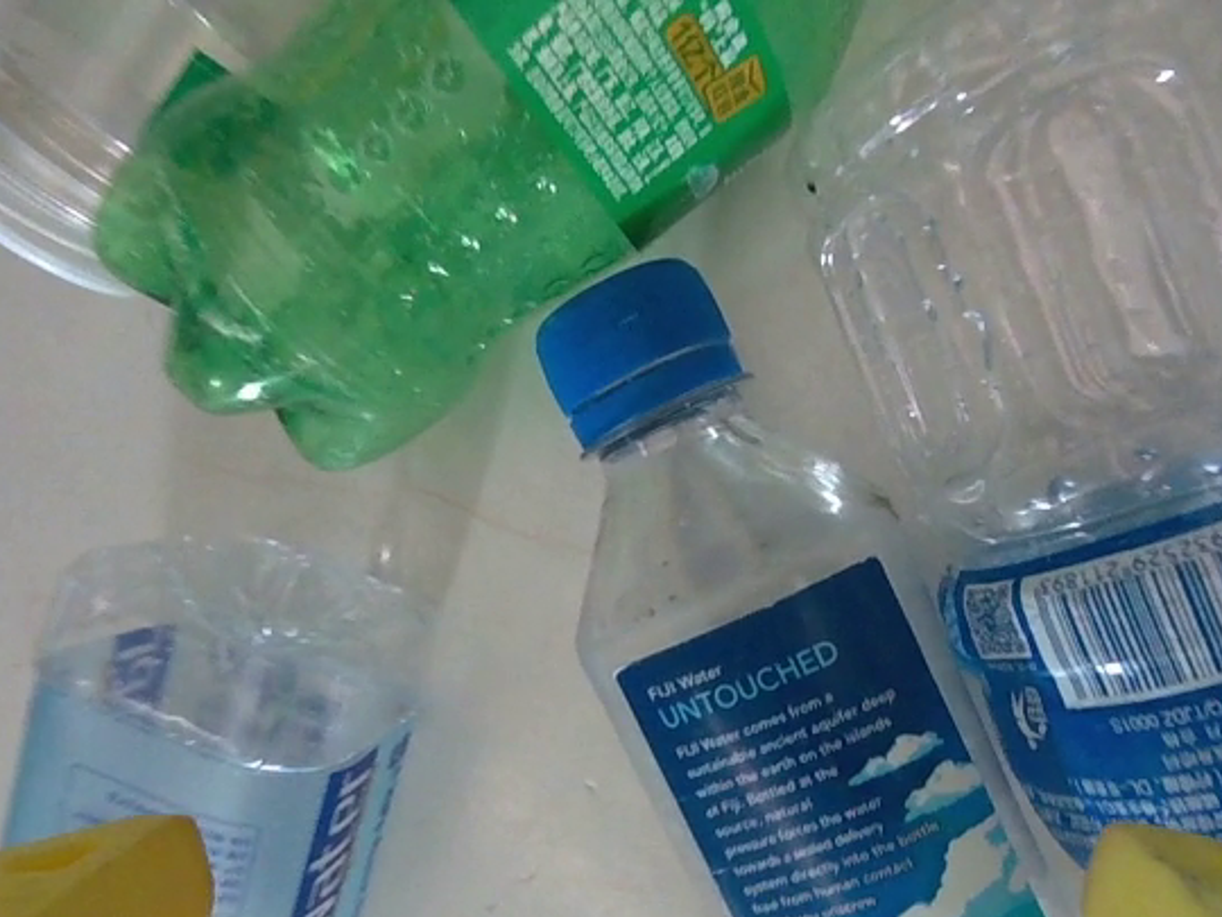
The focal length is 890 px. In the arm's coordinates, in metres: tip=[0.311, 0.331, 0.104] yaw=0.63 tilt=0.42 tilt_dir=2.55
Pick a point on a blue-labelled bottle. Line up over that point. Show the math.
Blue-labelled bottle: pixel (754, 748)
Going straight down, the gripper lands at: (681, 765)
Error right in the picture ~ 0.010 m
Error up in the picture ~ 0.004 m
Picture right, in the arm's axes = (cos(yaw), sin(yaw)) = (cos(0.63), sin(0.63)) = (0.808, 0.589)
Picture up, in the arm's axes = (-sin(yaw), cos(yaw)) = (-0.589, 0.808)
Move = error right * picture right + error up * picture up = 0.010 * (0.808, 0.589) + 0.004 * (-0.589, 0.808) = (0.006, 0.009) m
Goal = tip + move = (0.311, 0.331) + (0.006, 0.009) = (0.317, 0.340) m
Length of the move = sqrt(0.006**2 + 0.009**2) = 0.011 m
Lined up before the move (within 0.02 m)? 0.011 < 0.02, so yes
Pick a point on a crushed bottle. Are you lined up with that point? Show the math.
Crushed bottle: pixel (211, 748)
Going straight down, the gripper lands at: (681, 765)
Error right in the picture ~ -0.074 m
Error up in the picture ~ -0.002 m
Picture right, in the arm's axes = (cos(yaw), sin(yaw)) = (cos(0.63), sin(0.63)) = (0.808, 0.589)
Picture up, in the arm's axes = (-sin(yaw), cos(yaw)) = (-0.589, 0.808)
Move = error right * picture right + error up * picture up = -0.074 * (0.808, 0.589) + (-0.002) * (-0.589, 0.808) = (-0.059, -0.045) m
Goal = tip + move = (0.311, 0.331) + (-0.059, -0.045) = (0.252, 0.286) m
Length of the move = sqrt((-0.059)**2 + (-0.045)**2) = 0.074 m
Lined up (within 0.02 m)? 0.074 >= 0.02, so no
